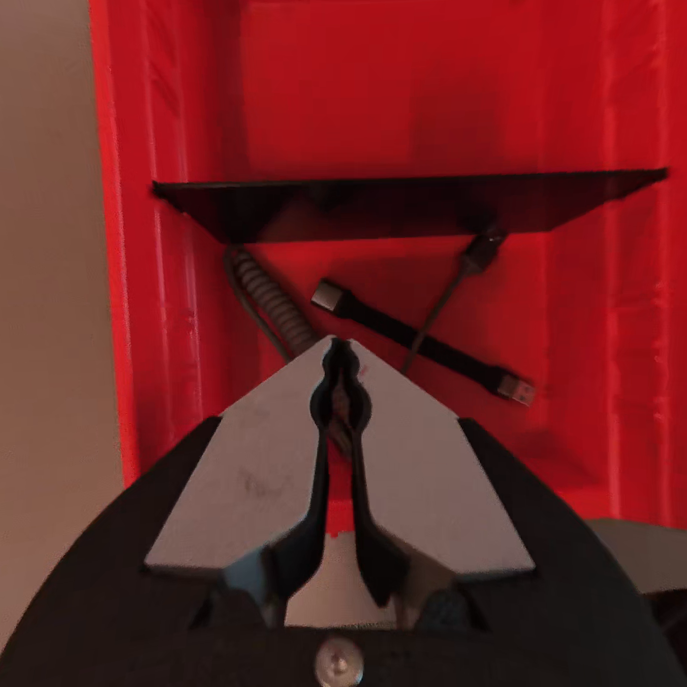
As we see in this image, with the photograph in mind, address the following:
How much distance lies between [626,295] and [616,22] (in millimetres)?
120

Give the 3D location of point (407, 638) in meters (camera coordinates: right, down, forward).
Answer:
(0.008, 0.038, 0.049)

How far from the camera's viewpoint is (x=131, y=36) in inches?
6.19

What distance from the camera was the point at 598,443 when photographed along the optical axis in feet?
0.650

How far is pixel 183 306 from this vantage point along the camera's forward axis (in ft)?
0.589

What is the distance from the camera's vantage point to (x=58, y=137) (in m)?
0.241

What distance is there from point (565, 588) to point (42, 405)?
270 mm

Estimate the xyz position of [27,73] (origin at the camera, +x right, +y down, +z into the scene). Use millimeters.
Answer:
(-175, -146, 242)

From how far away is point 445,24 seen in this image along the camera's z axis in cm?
25.0

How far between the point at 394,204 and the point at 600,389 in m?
0.133

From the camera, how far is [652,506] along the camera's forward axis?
16.9 centimetres

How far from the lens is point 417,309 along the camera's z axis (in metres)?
0.241

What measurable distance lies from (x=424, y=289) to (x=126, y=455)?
0.572 ft

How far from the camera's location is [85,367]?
235 millimetres

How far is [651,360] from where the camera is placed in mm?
172

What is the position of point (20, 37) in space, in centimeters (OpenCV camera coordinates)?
(-17.8, -16.5, 24.3)

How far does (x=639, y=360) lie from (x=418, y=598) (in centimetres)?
16.5
